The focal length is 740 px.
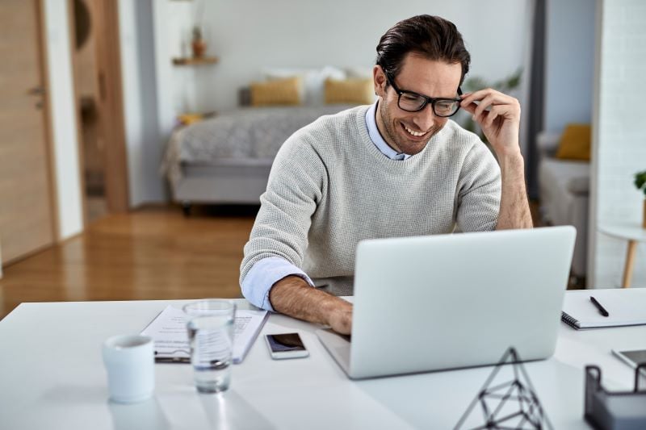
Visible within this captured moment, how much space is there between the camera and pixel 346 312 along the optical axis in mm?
1207

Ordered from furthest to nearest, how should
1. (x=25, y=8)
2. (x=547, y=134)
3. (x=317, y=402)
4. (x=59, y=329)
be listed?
(x=547, y=134) → (x=25, y=8) → (x=59, y=329) → (x=317, y=402)

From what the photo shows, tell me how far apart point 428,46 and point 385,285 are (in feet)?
2.36

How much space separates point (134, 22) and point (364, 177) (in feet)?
15.1

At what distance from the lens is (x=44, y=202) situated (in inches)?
177

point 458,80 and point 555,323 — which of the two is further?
point 458,80

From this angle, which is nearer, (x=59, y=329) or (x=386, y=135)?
(x=59, y=329)

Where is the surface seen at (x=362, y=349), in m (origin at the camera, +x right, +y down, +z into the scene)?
(0.05, 0.18, 1.00)

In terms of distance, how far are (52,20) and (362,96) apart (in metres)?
2.63

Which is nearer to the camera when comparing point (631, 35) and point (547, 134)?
point (631, 35)

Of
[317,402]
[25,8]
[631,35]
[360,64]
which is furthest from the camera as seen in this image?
[360,64]

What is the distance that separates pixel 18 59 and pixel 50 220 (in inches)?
38.7

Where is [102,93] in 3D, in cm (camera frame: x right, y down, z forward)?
(-162, -90, 548)

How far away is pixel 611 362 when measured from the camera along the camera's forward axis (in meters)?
1.11

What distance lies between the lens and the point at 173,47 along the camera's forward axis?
6.32 m

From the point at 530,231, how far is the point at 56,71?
4.20 m

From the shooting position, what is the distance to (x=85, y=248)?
14.7 feet

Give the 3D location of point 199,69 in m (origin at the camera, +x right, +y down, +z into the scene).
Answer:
(-1.18, -1.39, 7.14)

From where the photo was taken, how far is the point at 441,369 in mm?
1055

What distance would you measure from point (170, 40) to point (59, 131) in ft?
6.10

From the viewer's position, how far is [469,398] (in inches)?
38.6

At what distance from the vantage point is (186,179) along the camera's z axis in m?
5.47

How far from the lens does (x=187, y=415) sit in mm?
930
